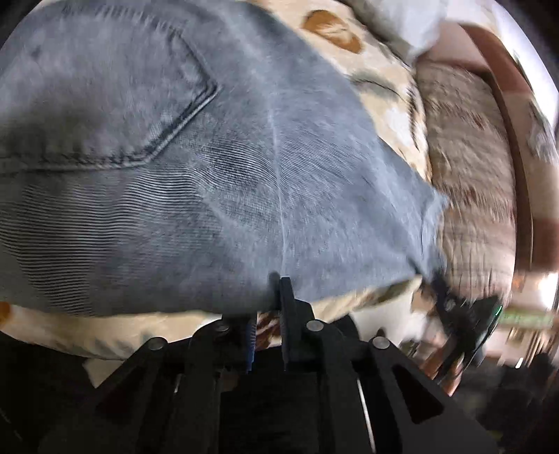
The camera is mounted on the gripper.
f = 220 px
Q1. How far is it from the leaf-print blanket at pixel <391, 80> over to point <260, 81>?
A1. 37.6 centimeters

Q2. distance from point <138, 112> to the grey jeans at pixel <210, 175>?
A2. 5.3 centimeters

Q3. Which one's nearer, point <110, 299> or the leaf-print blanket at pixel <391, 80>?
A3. point <110, 299>

